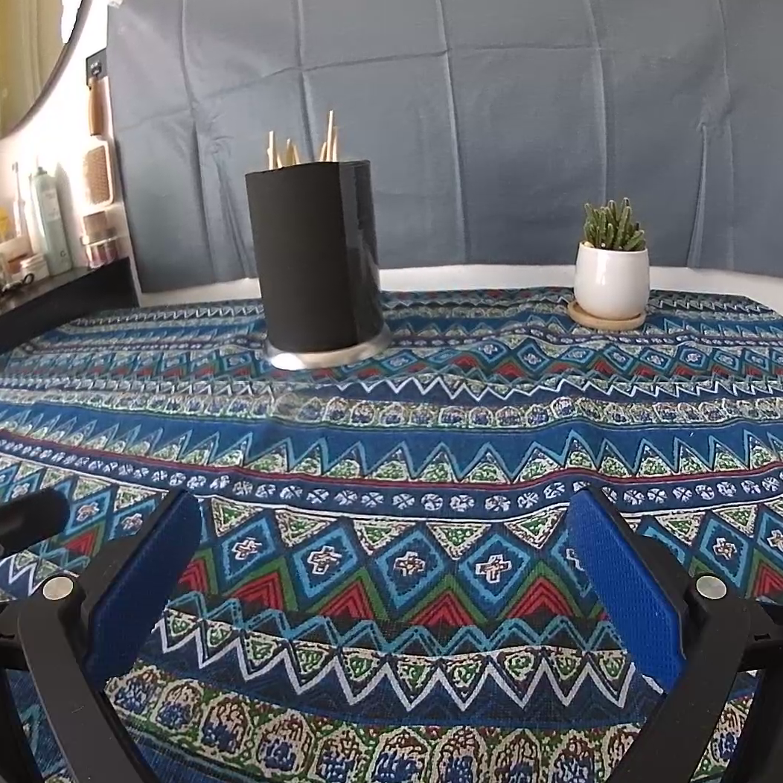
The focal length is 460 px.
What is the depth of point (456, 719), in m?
0.111
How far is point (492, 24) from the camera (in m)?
0.482
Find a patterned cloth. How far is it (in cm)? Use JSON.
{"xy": [385, 641], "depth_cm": 14.3}
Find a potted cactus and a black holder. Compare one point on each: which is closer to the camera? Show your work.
Potted cactus: pixel (612, 255), depth ≈ 37.4 cm
Black holder: pixel (311, 211), depth ≈ 33.6 cm
Depths: 33.6 < 37.4
Answer: black holder
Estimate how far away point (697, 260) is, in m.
0.548
